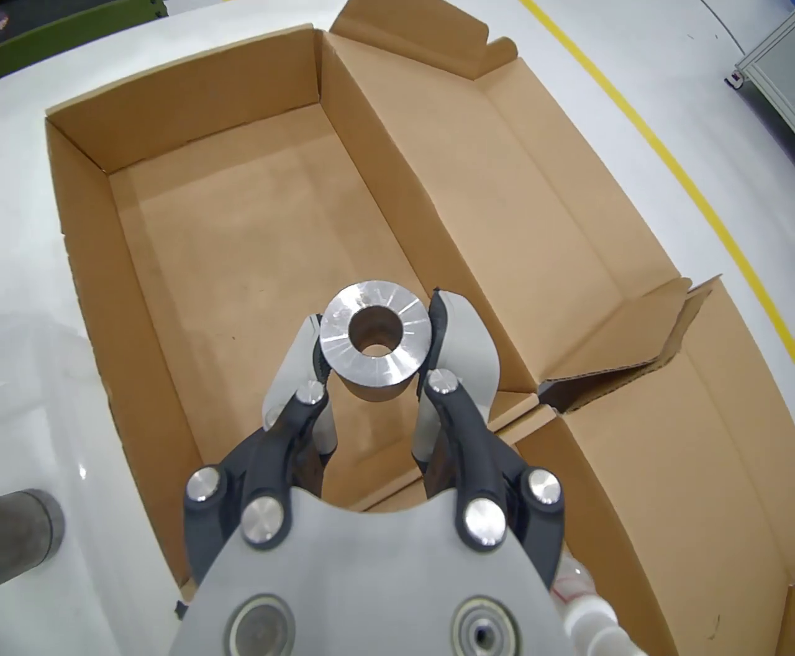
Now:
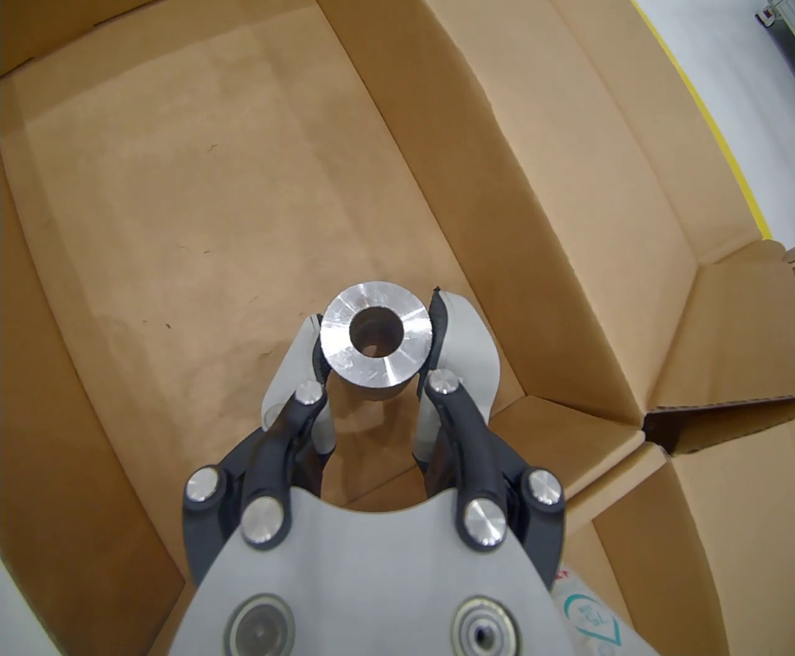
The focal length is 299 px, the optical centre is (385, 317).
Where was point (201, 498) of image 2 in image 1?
on the gripper
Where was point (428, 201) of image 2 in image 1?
[408, 258]
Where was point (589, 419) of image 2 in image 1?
[510, 393]
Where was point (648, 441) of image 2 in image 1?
[542, 403]
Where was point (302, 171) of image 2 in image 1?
[325, 240]
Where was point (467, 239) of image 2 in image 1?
[432, 282]
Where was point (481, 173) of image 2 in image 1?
[434, 242]
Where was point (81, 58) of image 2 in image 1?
[179, 162]
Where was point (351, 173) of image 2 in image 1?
[357, 240]
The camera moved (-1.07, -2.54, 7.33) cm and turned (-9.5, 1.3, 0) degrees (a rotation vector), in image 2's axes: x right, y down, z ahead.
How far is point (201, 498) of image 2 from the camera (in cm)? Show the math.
Match in image 1: it moves with the camera, so can't triangulate
Estimated depth: about 6.5 cm
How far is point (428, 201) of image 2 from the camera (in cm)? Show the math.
Match in image 1: (408, 258)
Lens distortion: small
Corrected for the turn = (408, 258) rotated by (9.5, -1.3, 0) degrees = (402, 204)
Shift in x = 402 - 428 = -26 px
Pixels from centre = 402 - 385 = 17 px
Depth = (focal length * move right - pixels from centre * move ahead) / shift = (299 * (-1.07) - 17 * 7.33) / (-26) = (-319.93 - 124.61) / (-26) = -444.54 / (-26) = 17.1 cm
